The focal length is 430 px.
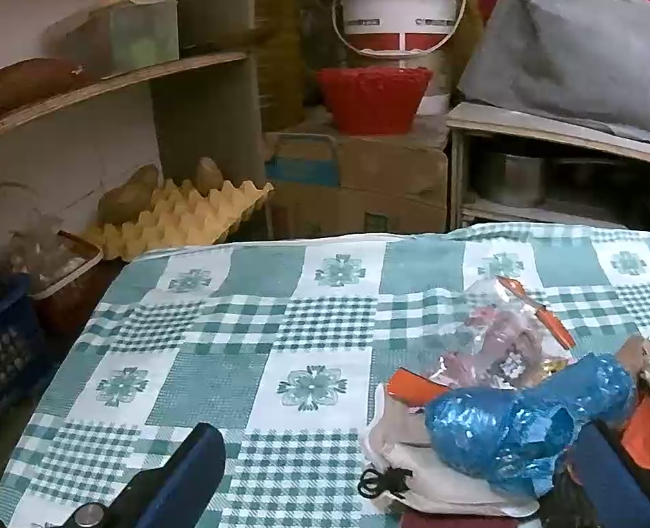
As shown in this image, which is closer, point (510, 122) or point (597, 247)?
point (597, 247)

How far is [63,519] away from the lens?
0.657 ft

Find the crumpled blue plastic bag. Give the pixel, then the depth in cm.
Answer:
(527, 421), 15.6 cm

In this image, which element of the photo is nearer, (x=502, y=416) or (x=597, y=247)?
(x=502, y=416)

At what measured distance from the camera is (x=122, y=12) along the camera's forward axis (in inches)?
18.74

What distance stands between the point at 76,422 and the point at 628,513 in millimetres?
341

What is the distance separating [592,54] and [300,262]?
2.305 ft

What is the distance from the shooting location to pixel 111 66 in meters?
0.52

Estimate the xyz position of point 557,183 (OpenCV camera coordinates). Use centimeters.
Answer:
(55.9, -21.2, 92.7)

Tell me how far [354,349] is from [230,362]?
9.6cm

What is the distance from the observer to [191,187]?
0.82m

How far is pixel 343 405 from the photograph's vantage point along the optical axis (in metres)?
0.27

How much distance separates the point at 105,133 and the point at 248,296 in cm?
56.9

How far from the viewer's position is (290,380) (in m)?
0.30

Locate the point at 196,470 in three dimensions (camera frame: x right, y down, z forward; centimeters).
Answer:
(-3.3, 4.8, 9.1)

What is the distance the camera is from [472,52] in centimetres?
91.7

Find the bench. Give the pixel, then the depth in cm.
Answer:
[259,351], 32.9 cm

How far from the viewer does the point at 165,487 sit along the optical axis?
78 mm

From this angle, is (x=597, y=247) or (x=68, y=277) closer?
(x=597, y=247)
